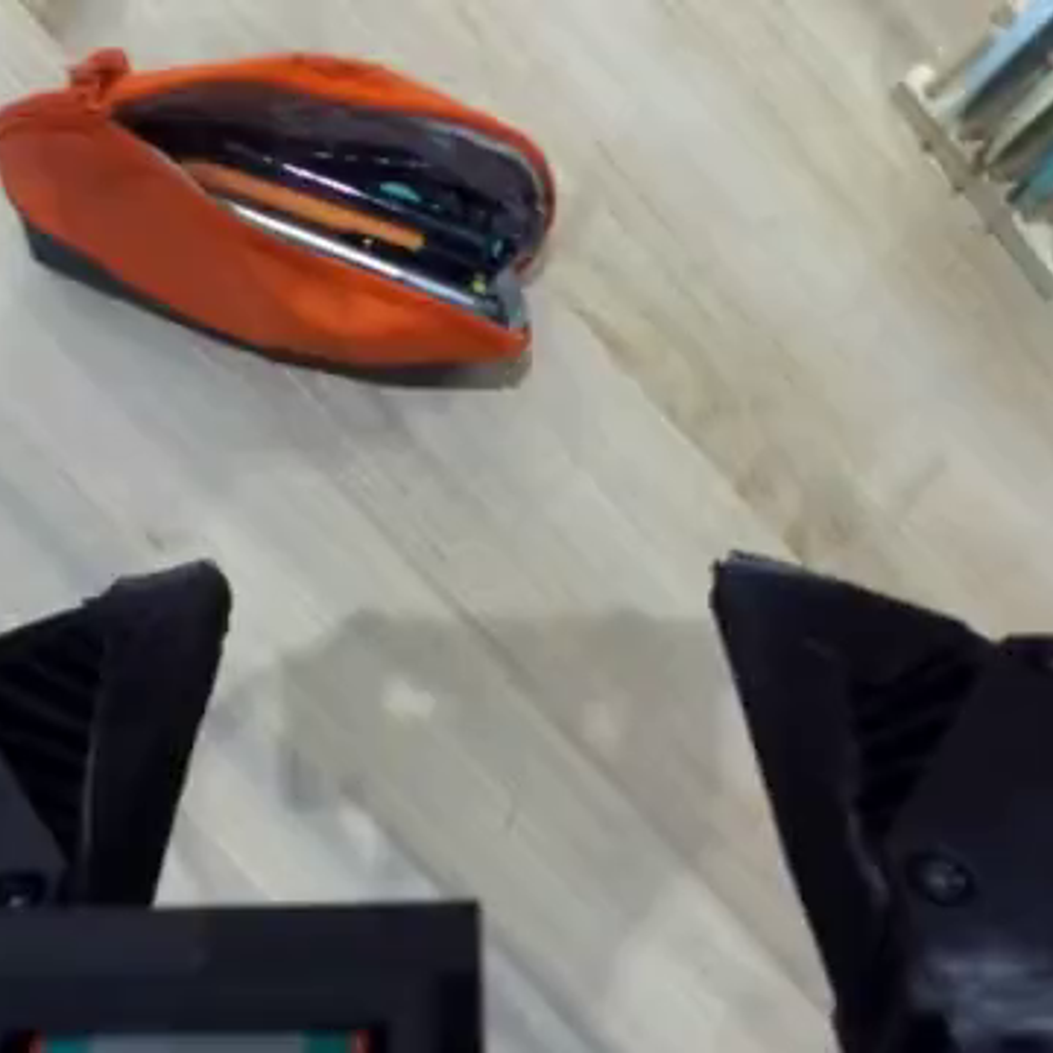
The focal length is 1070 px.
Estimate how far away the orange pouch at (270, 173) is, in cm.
41.4
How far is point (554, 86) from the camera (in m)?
0.503
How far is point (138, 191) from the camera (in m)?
0.403
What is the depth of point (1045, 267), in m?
0.508
